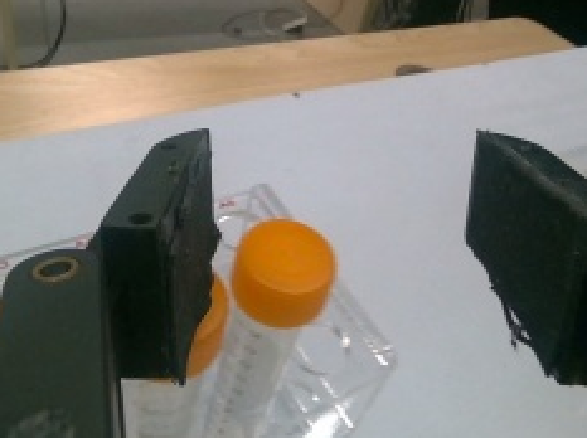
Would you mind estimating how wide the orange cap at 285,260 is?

Roughly 0.019 meters

